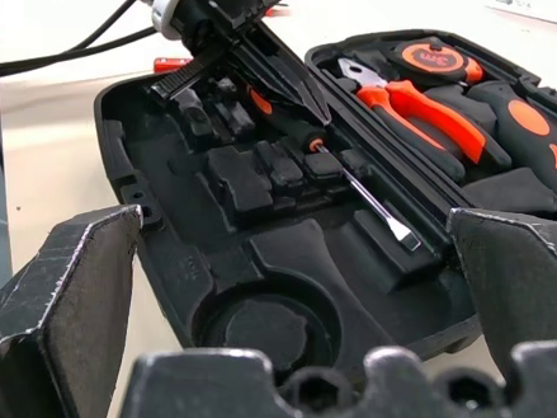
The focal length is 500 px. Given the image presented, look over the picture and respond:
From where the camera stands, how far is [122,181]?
25.3 centimetres

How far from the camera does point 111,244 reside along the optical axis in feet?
0.27

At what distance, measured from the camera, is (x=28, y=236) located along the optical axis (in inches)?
10.07

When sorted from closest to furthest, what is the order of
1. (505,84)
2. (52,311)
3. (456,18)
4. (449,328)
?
(52,311), (449,328), (505,84), (456,18)

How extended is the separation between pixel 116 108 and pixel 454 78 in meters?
0.23

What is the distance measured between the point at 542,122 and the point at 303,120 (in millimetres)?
145

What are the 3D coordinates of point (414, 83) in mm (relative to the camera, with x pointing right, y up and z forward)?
(98, 91, 362)

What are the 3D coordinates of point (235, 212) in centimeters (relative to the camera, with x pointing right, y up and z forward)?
(-2.2, -0.2, 25.4)

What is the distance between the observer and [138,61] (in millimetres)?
406

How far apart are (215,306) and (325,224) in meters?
0.08

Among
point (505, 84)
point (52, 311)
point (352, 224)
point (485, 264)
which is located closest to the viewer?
point (52, 311)

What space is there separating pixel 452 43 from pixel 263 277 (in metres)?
0.28

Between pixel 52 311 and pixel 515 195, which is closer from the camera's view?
pixel 52 311

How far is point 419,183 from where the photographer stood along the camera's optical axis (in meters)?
0.26

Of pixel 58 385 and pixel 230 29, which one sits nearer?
pixel 58 385

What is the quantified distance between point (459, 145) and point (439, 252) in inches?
3.64

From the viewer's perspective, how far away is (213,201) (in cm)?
27.2

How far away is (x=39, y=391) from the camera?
60mm

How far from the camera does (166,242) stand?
0.23m

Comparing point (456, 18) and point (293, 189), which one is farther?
point (456, 18)

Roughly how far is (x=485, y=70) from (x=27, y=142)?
32.3 cm

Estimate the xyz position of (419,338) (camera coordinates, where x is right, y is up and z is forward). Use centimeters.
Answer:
(5.7, -5.2, 20.3)

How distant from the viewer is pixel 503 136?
0.993ft
